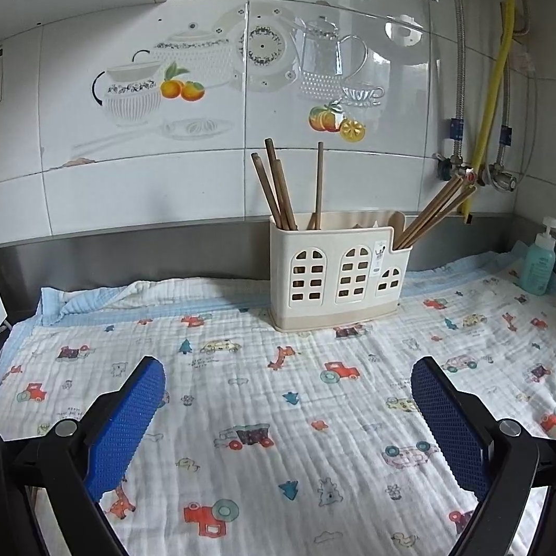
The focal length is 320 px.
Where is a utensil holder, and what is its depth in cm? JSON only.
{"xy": [340, 274], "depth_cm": 40.2}
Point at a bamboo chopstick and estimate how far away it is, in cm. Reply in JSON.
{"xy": [256, 159], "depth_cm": 31.1}
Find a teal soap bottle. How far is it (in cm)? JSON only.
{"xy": [538, 265], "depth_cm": 50.3}
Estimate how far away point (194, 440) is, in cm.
26.1
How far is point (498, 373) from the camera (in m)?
0.34
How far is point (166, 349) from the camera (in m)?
0.37
